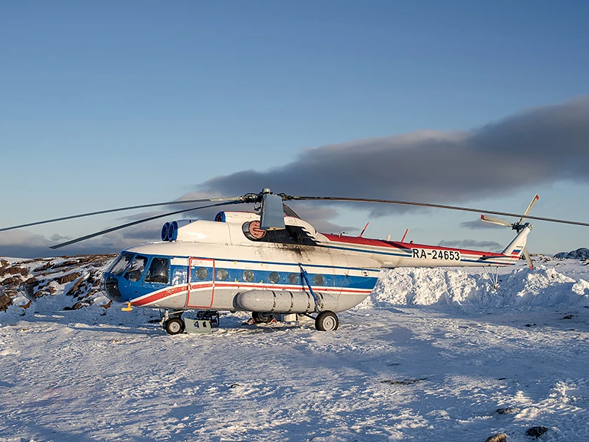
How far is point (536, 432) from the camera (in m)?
6.051
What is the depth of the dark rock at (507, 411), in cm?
695.7
